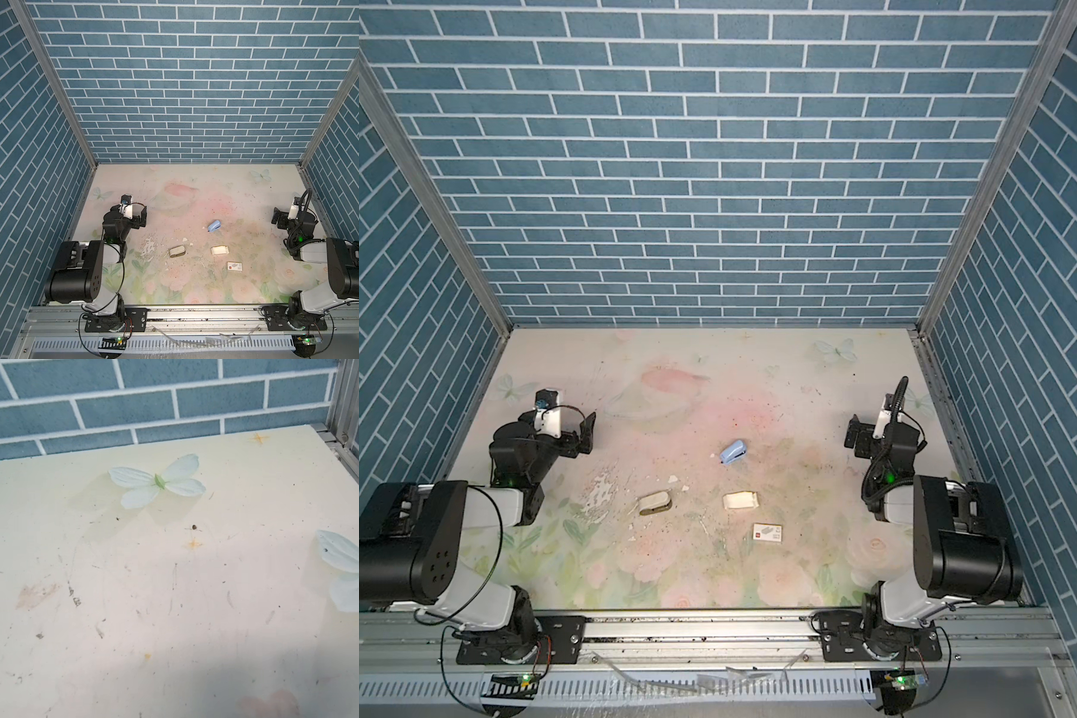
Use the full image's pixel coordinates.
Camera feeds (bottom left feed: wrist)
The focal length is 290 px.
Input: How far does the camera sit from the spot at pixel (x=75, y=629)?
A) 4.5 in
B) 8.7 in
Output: B
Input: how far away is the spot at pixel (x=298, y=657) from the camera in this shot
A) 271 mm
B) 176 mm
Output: B
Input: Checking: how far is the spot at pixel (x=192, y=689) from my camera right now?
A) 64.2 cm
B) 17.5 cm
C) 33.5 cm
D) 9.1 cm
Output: B
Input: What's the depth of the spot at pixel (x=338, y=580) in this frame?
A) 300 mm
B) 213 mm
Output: B
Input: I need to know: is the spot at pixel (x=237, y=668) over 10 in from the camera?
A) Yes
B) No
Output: B
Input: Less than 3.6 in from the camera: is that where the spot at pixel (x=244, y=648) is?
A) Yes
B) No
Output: B
